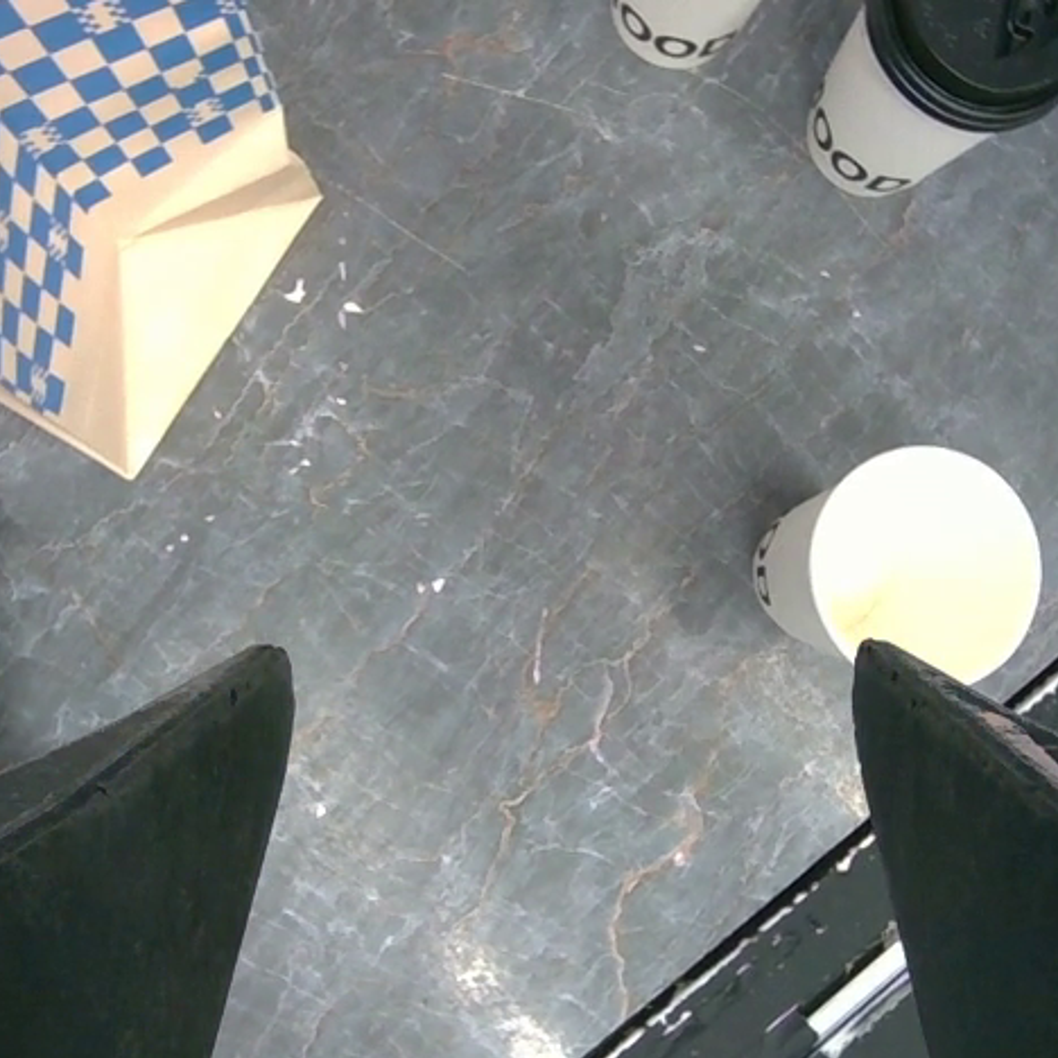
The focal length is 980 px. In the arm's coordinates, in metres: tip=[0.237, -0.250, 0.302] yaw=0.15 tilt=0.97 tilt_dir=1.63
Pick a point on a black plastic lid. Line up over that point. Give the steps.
Black plastic lid: pixel (982, 57)
Going straight down, the gripper lands at: (495, 639)
Offset right in the picture ~ 0.172 m
Offset up in the picture ~ 0.211 m
Picture right, in the arm's axes = (cos(yaw), sin(yaw)) = (cos(0.15), sin(0.15)) = (0.989, 0.149)
Picture up, in the arm's axes = (-sin(yaw), cos(yaw)) = (-0.149, 0.989)
Move = offset right * picture right + offset up * picture up = 0.172 * (0.989, 0.149) + 0.211 * (-0.149, 0.989) = (0.139, 0.234) m
Goal = tip + move = (0.237, -0.250) + (0.139, 0.234) = (0.376, -0.016) m
Length of the move = sqrt(0.139**2 + 0.234**2) = 0.272 m
Lined up to begin with (within 0.02 m)? 0.272 >= 0.02, so no
